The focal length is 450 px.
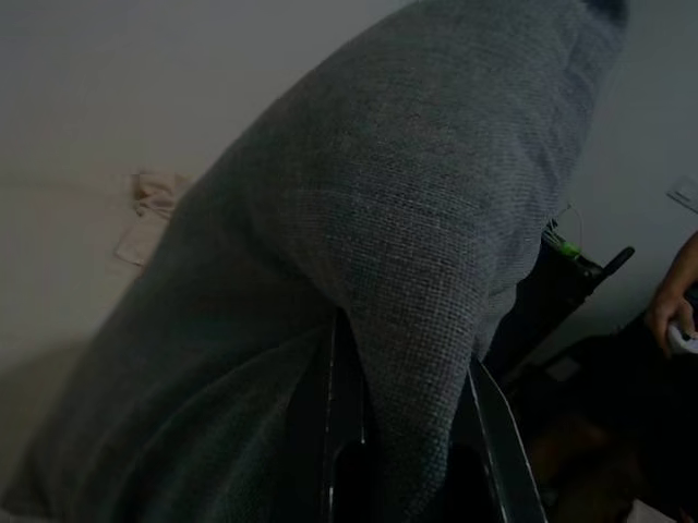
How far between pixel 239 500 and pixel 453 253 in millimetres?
62

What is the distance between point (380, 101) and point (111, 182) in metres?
0.932

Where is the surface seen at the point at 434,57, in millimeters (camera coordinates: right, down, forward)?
(20, -48, 104)

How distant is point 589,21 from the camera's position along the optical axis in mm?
125

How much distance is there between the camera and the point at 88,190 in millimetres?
869

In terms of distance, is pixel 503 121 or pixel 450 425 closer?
pixel 450 425

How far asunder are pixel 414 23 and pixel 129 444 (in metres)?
0.140

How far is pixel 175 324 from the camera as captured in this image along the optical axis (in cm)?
13.6

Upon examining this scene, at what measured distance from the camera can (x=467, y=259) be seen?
7.6 cm

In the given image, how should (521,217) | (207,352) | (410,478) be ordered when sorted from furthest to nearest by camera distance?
(207,352), (521,217), (410,478)

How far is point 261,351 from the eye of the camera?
117mm

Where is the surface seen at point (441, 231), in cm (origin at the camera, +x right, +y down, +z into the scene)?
(1.6, -0.5, 7.6)

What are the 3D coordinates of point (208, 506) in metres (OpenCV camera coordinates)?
(-0.030, 0.052, 0.093)

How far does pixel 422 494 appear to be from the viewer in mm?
64

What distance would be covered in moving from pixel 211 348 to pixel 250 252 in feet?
0.101

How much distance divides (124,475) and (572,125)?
14.9 centimetres

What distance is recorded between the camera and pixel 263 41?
0.887 m

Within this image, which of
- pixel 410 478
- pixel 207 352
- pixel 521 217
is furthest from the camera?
pixel 207 352

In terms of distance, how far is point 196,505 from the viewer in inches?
3.78

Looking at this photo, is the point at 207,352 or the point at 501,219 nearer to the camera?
the point at 501,219

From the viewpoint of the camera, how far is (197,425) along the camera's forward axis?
109 millimetres

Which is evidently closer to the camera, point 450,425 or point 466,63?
point 450,425

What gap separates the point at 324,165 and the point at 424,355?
0.136 ft
